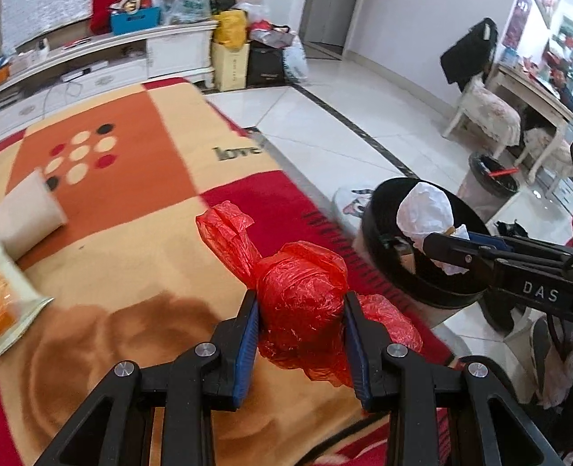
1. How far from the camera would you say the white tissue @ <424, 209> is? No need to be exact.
About 18 cm.
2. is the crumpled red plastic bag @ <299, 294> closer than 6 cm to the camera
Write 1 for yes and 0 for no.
0
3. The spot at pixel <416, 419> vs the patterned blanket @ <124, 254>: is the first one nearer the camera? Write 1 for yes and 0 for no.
1
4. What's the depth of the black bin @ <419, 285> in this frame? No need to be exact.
Maybe 25 cm.
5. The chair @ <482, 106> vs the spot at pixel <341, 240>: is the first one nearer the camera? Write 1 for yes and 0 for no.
0
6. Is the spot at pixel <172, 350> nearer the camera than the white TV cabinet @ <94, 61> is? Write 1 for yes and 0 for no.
1
